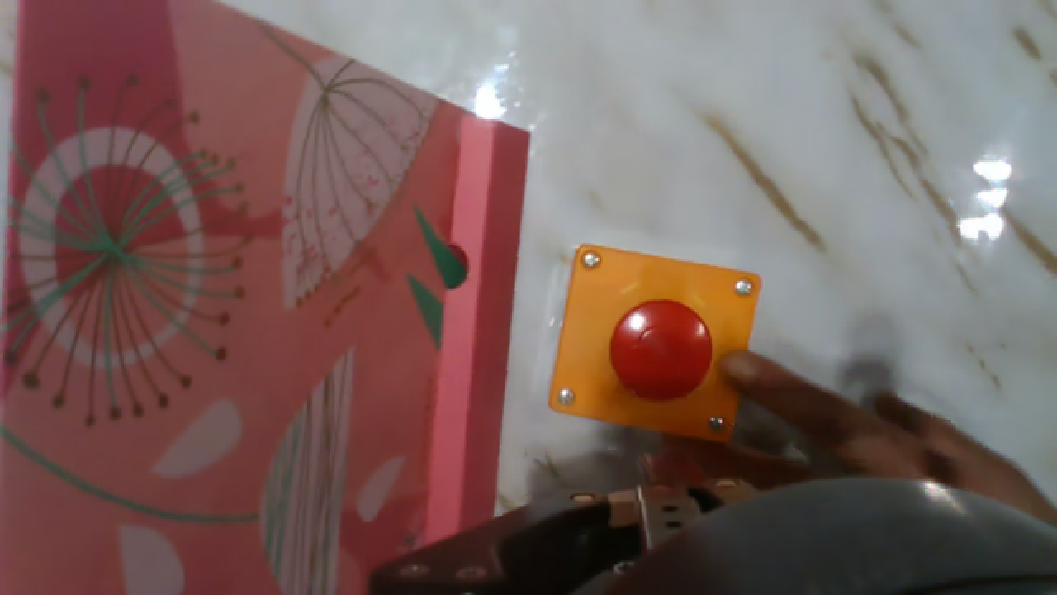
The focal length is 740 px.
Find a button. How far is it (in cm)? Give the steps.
Pixel: (663, 346)
Edge pixels: (610, 350), (710, 350)
Apparent span = 710 - 610 = 100 px
True span: about 4.8 cm
Depth = focal length * true span / apparent span = 740 * 4.8 / 100 = 35.5 cm
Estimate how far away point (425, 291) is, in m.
0.332
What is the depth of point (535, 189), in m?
0.371
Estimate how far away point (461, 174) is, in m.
0.344
